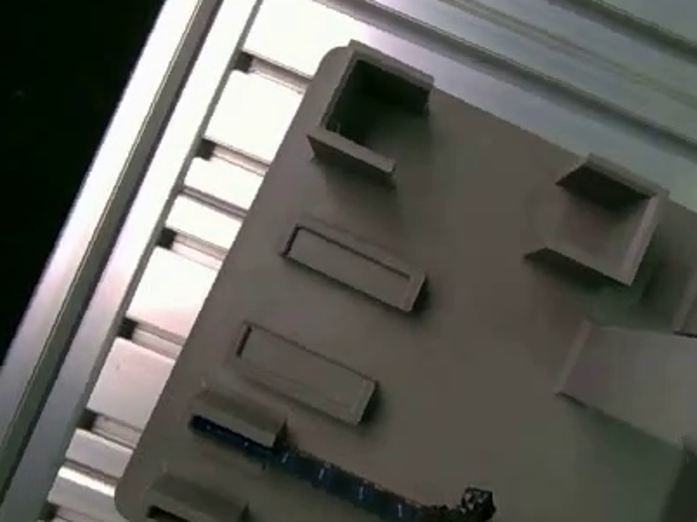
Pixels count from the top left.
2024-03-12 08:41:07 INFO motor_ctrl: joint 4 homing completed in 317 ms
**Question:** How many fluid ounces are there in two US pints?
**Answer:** 32 fluid ounces

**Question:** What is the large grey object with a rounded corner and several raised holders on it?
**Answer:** A grey board or plate

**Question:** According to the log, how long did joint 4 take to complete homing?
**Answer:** Joint 4 took 317 ms to complete homing.

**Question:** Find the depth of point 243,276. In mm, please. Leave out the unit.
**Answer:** 277

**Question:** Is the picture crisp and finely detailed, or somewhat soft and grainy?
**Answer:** Somewhat soft and grainy

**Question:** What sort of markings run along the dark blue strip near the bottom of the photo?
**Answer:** It has small, pale marks spaced along its length.

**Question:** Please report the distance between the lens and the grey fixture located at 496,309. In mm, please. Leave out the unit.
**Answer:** 272

